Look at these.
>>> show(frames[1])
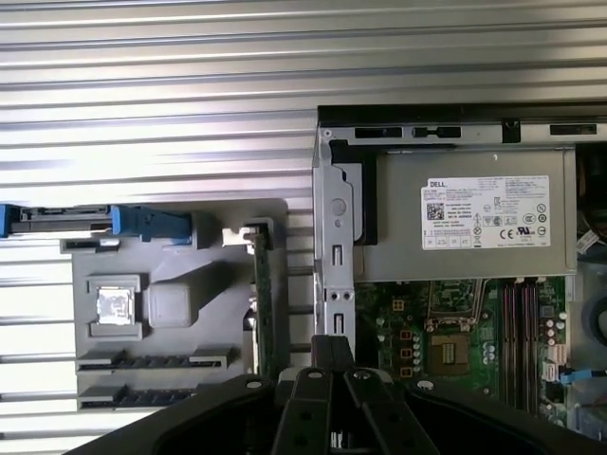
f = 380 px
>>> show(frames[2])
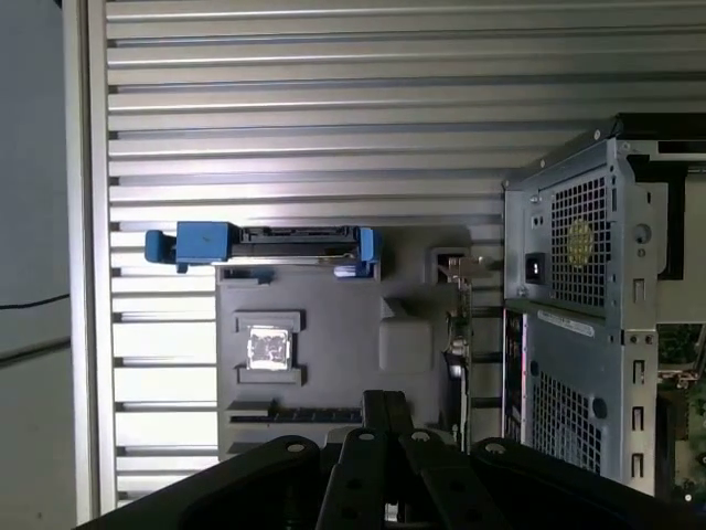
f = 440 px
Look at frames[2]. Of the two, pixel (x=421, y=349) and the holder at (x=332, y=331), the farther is the holder at (x=332, y=331).
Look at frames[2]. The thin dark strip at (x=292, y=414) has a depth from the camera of 36.1 cm.
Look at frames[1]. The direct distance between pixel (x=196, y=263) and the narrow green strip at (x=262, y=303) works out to 9.9 cm.
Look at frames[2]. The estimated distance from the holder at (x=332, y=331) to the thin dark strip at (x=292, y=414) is 7.6 cm.
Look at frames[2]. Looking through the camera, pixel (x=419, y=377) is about 36.7 cm away.
